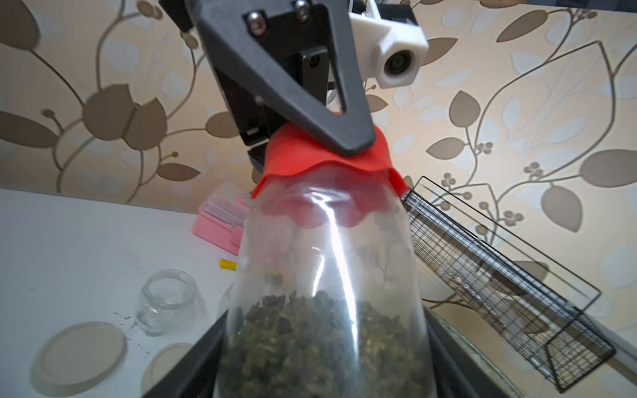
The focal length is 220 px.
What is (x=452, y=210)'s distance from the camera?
0.563 m

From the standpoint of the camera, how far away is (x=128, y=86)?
527 millimetres

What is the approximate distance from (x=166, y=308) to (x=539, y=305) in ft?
2.185

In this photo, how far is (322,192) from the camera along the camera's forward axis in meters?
0.083

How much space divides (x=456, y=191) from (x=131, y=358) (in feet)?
2.333

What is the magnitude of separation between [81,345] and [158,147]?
0.475 meters

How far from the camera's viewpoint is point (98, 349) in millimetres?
318

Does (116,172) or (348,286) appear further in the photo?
(116,172)

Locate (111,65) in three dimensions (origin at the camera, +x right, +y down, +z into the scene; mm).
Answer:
(-472, -268, 494)

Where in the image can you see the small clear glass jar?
(323, 276)

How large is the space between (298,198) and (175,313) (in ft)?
1.349

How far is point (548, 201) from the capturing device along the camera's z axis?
0.466 metres

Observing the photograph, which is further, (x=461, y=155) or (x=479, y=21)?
(x=479, y=21)

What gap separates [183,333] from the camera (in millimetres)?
406

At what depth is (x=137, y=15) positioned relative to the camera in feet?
1.570

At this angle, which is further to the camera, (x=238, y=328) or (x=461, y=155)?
(x=461, y=155)

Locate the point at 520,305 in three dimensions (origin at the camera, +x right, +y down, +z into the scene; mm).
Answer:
(389, 204, 441)

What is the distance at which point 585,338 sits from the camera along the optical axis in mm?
376
